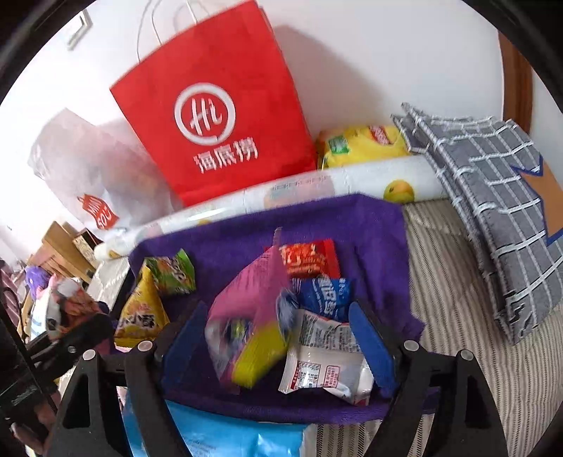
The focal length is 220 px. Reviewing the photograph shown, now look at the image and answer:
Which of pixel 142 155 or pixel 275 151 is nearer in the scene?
pixel 275 151

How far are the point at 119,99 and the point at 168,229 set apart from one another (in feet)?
0.689

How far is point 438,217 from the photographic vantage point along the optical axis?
0.204 meters

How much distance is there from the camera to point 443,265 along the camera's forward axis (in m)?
0.169

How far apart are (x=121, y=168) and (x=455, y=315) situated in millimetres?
476

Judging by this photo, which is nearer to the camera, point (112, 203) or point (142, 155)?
point (112, 203)

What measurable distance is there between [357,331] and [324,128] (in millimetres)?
332

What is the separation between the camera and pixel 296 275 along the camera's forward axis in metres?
0.190

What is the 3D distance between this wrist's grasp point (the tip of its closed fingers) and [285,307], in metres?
0.017

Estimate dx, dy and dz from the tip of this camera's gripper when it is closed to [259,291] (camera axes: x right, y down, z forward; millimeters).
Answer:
(-14, -6, 11)

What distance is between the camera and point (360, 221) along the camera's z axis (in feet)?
0.676

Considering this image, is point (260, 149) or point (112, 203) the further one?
point (112, 203)

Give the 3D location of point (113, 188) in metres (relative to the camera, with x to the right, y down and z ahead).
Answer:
(-0.269, -0.091, 0.270)

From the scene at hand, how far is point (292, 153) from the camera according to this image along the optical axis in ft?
0.822

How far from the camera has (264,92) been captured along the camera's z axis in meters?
0.192

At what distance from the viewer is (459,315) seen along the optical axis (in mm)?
134

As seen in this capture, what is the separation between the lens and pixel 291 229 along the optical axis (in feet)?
0.788

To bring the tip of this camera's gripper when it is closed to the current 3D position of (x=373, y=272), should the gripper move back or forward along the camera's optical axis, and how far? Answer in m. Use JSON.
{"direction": "forward", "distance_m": 0.038}

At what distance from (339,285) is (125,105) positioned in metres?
0.343

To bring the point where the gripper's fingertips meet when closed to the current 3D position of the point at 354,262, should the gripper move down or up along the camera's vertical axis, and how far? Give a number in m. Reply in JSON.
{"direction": "up", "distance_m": 0.020}

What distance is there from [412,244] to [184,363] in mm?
223

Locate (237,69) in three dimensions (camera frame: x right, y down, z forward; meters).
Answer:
(-0.043, -0.186, 0.171)

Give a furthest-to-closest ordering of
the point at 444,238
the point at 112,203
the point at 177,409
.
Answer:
the point at 112,203 → the point at 444,238 → the point at 177,409

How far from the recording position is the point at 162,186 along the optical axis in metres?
0.335

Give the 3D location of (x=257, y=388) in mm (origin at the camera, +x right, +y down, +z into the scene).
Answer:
(-17, 117, 148)

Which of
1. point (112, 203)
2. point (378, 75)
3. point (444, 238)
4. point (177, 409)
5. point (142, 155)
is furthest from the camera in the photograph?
point (142, 155)

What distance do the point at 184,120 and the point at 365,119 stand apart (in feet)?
0.921
